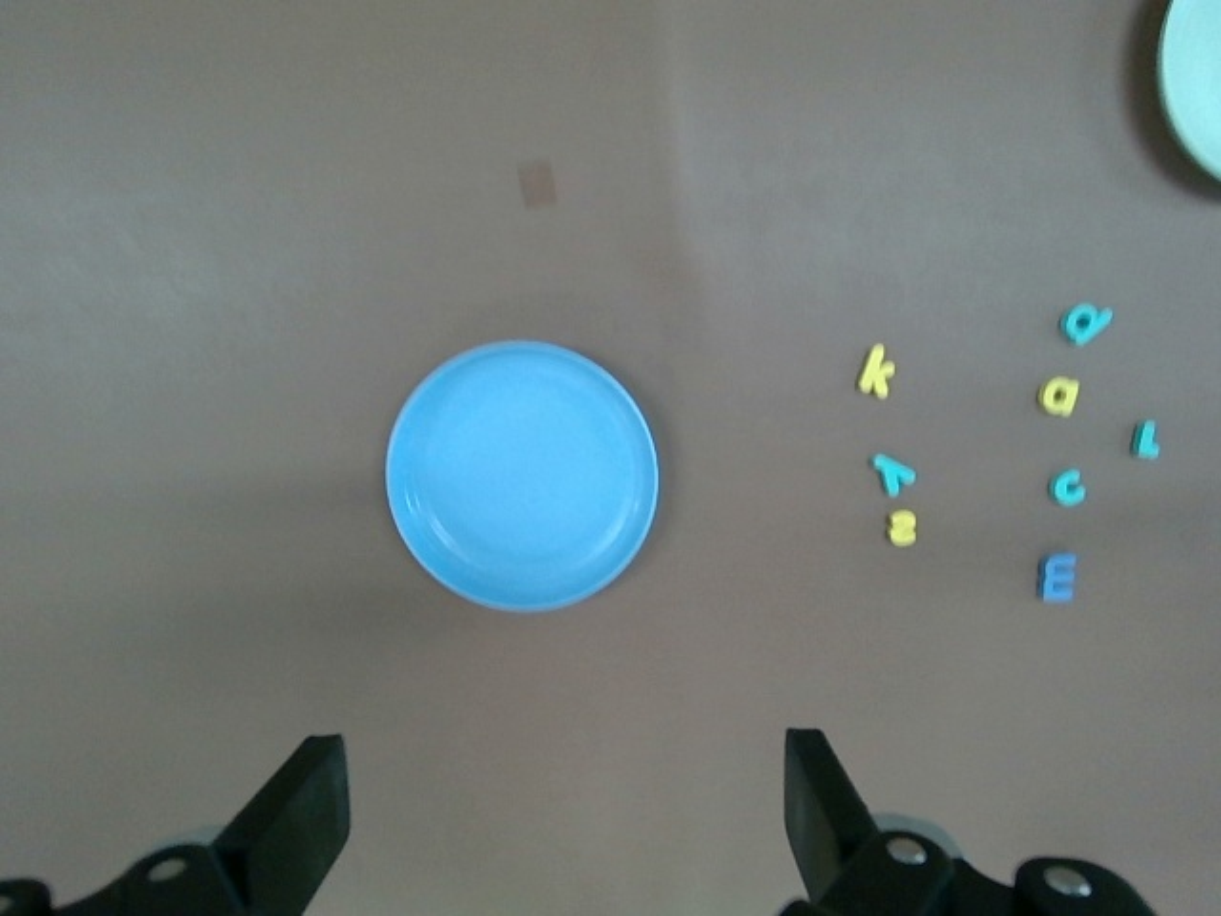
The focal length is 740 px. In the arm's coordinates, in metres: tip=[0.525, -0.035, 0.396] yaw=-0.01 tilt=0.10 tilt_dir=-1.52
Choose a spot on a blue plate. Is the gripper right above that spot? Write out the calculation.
Blue plate: pixel (519, 457)
Going straight down, the gripper lands at: (599, 451)
Offset right in the picture ≈ -0.059 m
Offset up in the picture ≈ -0.003 m
Picture right, in the arm's axes = (cos(yaw), sin(yaw)) = (cos(-0.01), sin(-0.01)) = (1.000, -0.010)
Picture up, in the arm's axes = (-sin(yaw), cos(yaw)) = (0.010, 1.000)
Move = offset right · picture right + offset up · picture up = -0.059 · (1.000, -0.010) + (-0.003) · (0.010, 1.000) = (-0.059, -0.002) m
New position = tip + move = (0.525, -0.035) + (-0.059, -0.002) = (0.466, -0.037) m
Distance to move = √((-0.059)² + (-0.002)²) = 0.059 m
Lined up (within 0.02 m)? 0.059 ≥ 0.02, so no
